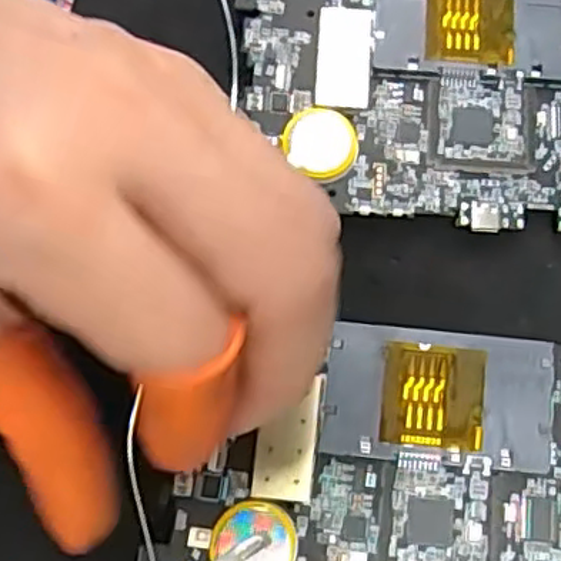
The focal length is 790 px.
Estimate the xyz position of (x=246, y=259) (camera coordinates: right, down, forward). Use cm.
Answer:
(-0.6, -0.4, 14.4)

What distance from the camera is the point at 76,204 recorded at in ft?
0.43

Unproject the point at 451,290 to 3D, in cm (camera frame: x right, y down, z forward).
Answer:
(4.6, 0.3, 20.9)

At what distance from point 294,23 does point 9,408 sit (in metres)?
0.12

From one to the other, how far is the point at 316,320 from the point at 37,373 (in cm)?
6.1

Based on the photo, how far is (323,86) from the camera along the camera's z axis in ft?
0.71

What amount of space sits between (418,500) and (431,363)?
33 millimetres

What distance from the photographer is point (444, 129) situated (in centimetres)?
21.2

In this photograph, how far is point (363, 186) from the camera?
211 mm

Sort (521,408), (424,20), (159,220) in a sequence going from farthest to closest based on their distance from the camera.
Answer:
(424,20) > (521,408) > (159,220)

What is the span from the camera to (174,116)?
0.466 ft

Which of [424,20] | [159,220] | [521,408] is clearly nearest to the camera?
[159,220]

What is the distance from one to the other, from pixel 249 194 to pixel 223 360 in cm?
3.0

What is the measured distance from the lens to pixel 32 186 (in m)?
0.13

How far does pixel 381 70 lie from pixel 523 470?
11.1 centimetres

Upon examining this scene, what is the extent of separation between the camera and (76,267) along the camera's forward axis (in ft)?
0.43

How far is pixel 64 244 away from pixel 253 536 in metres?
0.10

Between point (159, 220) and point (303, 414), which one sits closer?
point (159, 220)

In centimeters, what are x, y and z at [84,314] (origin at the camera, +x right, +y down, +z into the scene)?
(-3.2, 0.5, 13.6)

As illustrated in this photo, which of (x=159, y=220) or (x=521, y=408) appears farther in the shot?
(x=521, y=408)

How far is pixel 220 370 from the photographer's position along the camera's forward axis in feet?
0.46

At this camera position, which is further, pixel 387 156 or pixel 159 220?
pixel 387 156

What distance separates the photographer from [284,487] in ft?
0.64
